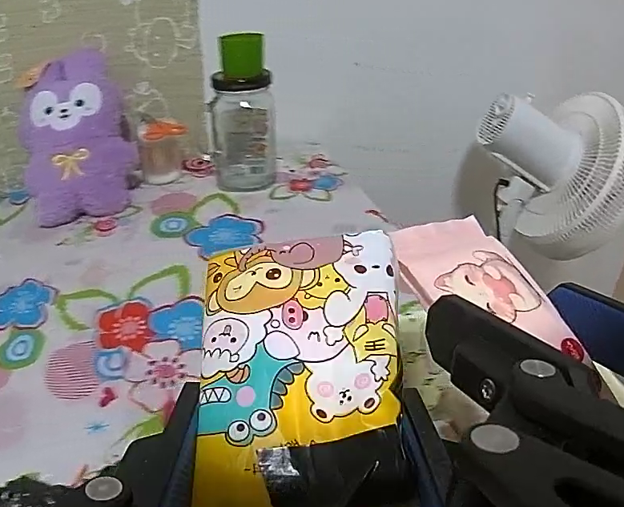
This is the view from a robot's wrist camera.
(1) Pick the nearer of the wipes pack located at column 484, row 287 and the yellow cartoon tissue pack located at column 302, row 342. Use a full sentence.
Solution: Looking at the wipes pack located at column 484, row 287 and the yellow cartoon tissue pack located at column 302, row 342, the camera sits closer to the yellow cartoon tissue pack.
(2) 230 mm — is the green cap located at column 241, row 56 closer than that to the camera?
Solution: Nope
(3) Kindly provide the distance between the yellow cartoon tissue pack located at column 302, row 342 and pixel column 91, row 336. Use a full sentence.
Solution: The straight-line distance between the yellow cartoon tissue pack located at column 302, row 342 and pixel column 91, row 336 is 33.0 cm.
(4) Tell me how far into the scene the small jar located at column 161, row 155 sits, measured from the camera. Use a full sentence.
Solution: The estimated depth of the small jar located at column 161, row 155 from the camera is 60.4 cm.
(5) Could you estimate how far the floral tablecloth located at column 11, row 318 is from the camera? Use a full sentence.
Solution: The camera is separated from the floral tablecloth located at column 11, row 318 by 39.6 cm.
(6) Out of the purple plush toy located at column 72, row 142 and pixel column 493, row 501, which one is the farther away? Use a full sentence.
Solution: Of the purple plush toy located at column 72, row 142 and pixel column 493, row 501, the one with the larger depth is the purple plush toy located at column 72, row 142.
